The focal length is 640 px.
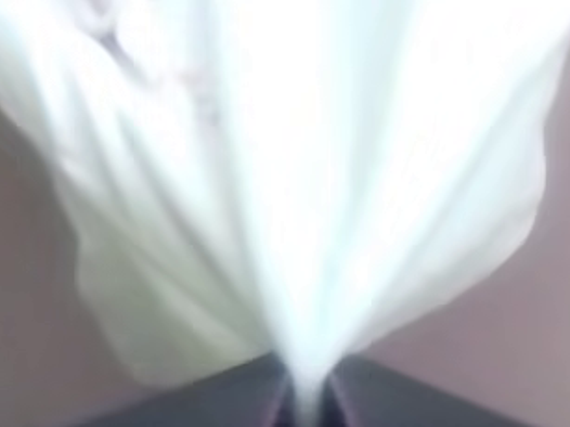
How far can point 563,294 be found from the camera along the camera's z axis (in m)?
0.200

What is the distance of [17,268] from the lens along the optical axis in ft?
1.285

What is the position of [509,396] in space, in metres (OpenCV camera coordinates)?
(0.078, 0.065, 0.208)

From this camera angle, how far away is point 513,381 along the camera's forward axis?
0.208 m

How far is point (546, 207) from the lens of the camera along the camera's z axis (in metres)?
0.205

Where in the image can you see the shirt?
[312,84]

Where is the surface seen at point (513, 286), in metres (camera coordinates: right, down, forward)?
(0.079, 0.026, 0.211)

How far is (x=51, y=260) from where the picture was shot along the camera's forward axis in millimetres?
369

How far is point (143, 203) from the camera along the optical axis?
0.428ft

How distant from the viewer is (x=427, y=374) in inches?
8.95

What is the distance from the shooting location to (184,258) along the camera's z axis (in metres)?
0.128
